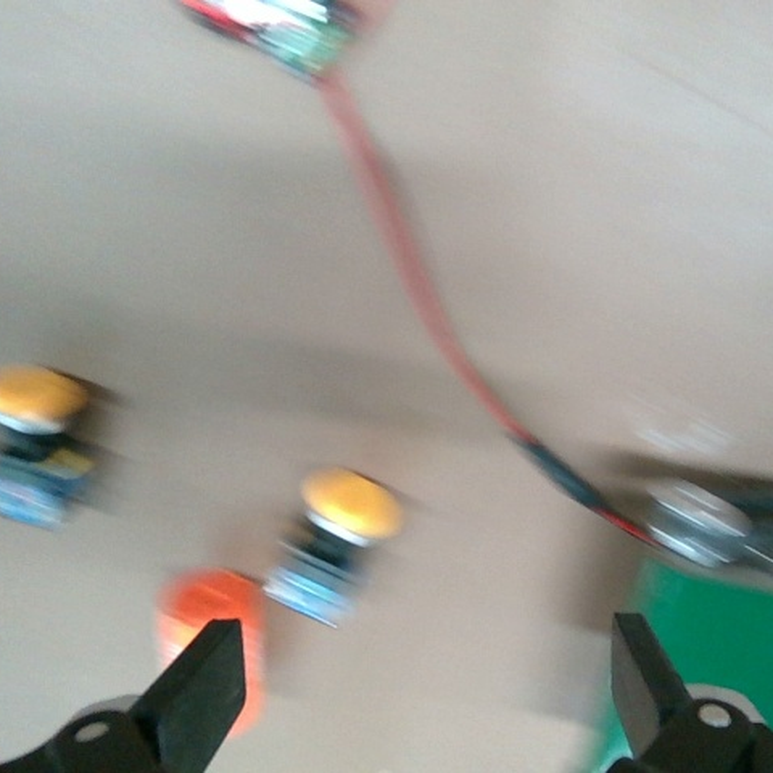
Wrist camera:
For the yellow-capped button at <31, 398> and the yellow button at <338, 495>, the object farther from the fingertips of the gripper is the yellow-capped button.
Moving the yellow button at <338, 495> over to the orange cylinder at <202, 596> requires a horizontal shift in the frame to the left.
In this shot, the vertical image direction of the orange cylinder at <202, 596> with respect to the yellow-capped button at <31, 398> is down.
